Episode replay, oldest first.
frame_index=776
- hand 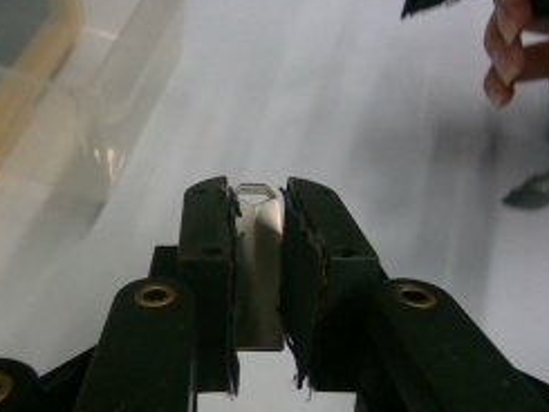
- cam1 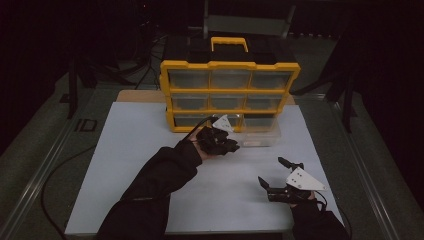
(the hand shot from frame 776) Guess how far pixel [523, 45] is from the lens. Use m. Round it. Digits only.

0.25

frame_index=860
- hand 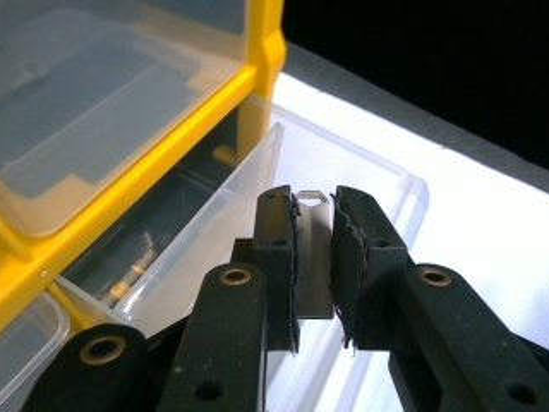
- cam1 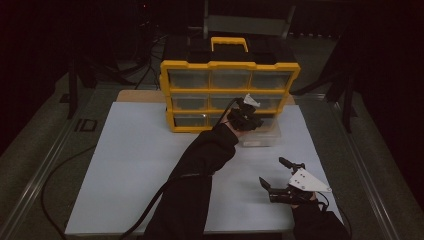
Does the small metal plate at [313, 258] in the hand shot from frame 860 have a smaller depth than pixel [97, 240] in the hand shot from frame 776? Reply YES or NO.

YES.

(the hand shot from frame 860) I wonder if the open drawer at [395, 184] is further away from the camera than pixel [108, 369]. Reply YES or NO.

YES.

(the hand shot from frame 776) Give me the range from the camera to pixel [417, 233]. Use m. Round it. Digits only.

0.28

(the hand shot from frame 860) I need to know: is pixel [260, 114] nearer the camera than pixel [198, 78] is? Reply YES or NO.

NO.

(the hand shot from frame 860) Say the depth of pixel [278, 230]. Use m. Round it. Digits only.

0.08

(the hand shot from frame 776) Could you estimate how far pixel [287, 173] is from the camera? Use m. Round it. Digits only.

0.28

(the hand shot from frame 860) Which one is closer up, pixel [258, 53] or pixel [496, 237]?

pixel [258, 53]

